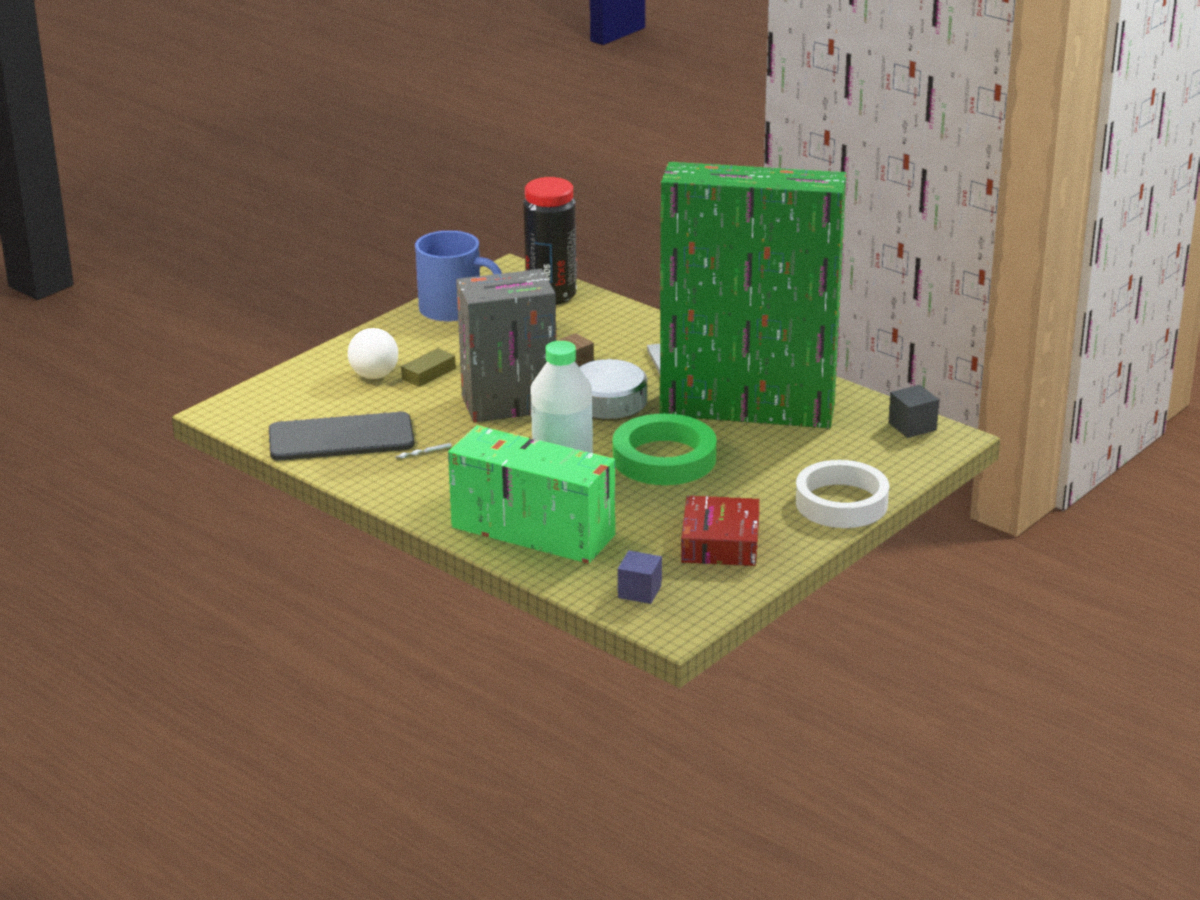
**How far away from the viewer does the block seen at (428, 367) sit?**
around 255 cm

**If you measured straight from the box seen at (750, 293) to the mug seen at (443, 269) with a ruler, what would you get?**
around 43 cm

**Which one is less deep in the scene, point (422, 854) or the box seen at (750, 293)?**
the box seen at (750, 293)

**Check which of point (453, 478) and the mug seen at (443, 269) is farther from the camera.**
the mug seen at (443, 269)

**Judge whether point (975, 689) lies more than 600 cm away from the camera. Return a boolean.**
false

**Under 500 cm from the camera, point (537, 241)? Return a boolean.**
true

